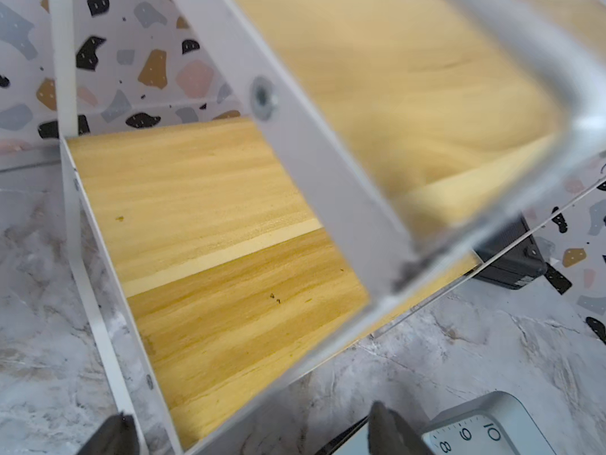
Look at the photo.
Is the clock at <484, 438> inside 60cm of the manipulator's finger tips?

Yes.

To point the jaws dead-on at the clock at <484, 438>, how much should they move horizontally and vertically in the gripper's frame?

20.3cm to the right / 23.2cm down.

